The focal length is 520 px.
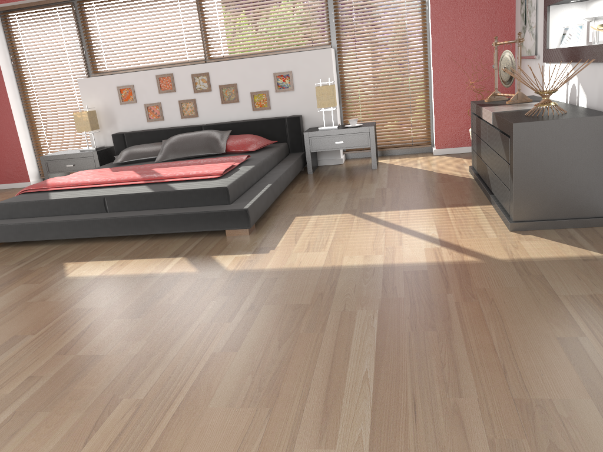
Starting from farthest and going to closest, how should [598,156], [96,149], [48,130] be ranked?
[48,130]
[96,149]
[598,156]

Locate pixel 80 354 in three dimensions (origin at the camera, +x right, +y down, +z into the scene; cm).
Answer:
(-89, 52, 211)

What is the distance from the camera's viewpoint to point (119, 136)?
5.81 meters

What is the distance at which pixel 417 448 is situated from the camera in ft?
4.56

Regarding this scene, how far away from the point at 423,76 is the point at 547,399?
456 centimetres

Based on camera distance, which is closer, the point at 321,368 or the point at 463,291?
the point at 321,368

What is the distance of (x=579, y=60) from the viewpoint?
131 inches

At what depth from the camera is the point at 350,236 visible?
3205 mm

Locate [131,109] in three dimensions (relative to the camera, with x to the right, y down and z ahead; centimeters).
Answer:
(-192, -132, 589)

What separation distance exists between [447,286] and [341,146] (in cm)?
303

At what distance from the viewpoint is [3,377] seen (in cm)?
200

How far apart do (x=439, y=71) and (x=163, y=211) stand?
3282mm

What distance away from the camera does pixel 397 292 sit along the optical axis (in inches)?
92.3

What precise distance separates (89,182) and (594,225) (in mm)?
3520

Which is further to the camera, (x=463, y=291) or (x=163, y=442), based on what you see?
(x=463, y=291)

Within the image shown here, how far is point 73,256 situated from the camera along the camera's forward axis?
3422 millimetres

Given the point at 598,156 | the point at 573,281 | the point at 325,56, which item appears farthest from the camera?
the point at 325,56

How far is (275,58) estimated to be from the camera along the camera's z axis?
546 centimetres

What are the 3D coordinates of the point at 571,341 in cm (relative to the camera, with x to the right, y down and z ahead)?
(93, 40, 181)

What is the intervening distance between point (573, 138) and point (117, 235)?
290cm

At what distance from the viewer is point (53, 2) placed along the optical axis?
594 centimetres

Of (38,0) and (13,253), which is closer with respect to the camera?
(13,253)

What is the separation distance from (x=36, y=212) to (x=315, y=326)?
2689mm
